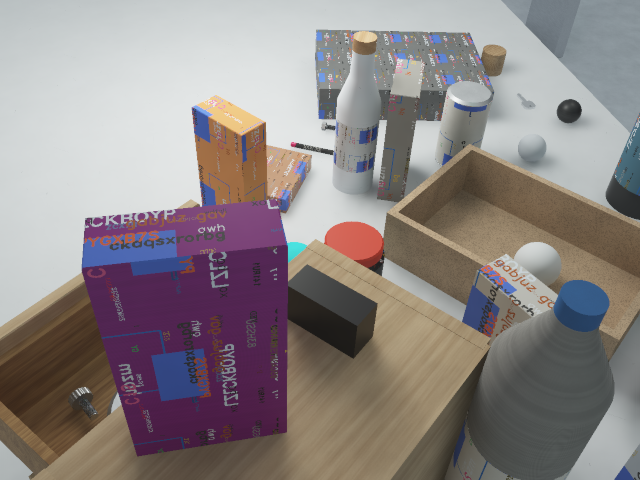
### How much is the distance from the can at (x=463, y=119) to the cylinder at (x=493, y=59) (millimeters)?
320

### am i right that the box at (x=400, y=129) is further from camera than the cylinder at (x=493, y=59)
No

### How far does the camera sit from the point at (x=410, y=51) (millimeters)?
1172

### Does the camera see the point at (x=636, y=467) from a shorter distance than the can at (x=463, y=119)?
Yes

